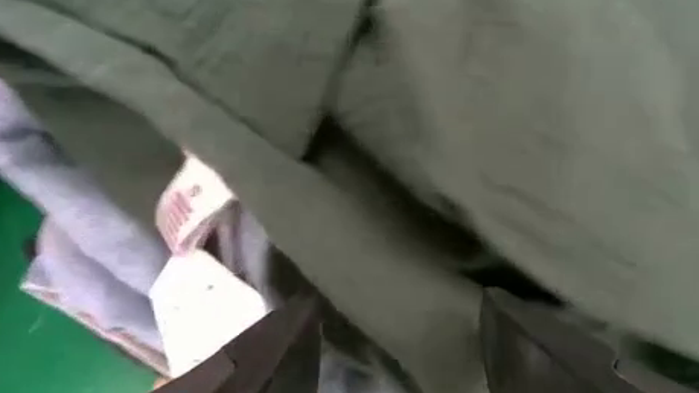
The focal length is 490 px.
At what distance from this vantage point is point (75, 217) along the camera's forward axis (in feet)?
0.534

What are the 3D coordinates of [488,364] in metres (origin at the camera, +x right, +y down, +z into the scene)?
(0.027, 0.032, 0.093)

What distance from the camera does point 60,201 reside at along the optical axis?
163 millimetres

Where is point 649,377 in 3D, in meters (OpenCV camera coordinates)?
(0.040, 0.024, 0.064)

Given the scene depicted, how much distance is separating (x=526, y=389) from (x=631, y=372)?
17 mm

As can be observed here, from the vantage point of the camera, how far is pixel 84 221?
0.533 ft

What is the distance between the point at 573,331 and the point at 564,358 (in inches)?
0.45

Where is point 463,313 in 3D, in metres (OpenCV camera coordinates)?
(0.027, 0.028, 0.117)

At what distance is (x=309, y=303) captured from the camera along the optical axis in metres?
0.092

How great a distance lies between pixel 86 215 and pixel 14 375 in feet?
0.434

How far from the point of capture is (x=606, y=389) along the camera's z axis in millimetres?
60

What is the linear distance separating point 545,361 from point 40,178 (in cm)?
16.4

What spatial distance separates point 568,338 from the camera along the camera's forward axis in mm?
76

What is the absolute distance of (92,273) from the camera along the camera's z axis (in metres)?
0.176

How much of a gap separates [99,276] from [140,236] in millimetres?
30

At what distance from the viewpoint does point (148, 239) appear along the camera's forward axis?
0.160 m

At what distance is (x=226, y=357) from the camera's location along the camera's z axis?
69 millimetres
